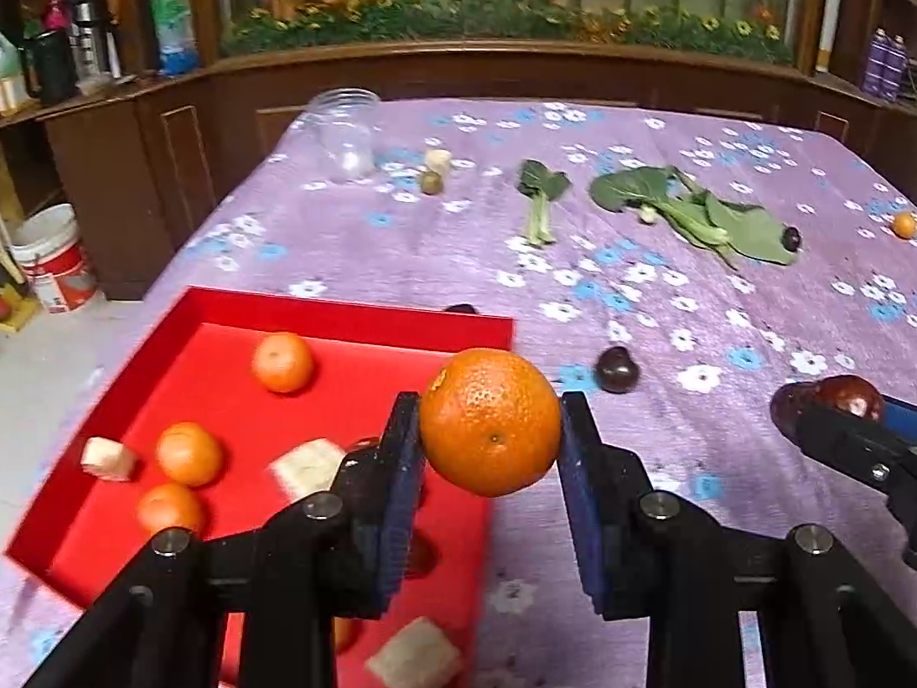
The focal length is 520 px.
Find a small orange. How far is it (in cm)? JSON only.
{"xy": [490, 427], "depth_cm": 10.2}
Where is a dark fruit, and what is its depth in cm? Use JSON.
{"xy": [849, 394], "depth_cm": 14.2}
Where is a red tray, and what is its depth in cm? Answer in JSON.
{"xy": [206, 322], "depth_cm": 33.9}
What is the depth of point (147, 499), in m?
0.193
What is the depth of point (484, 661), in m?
0.172
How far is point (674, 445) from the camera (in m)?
0.266
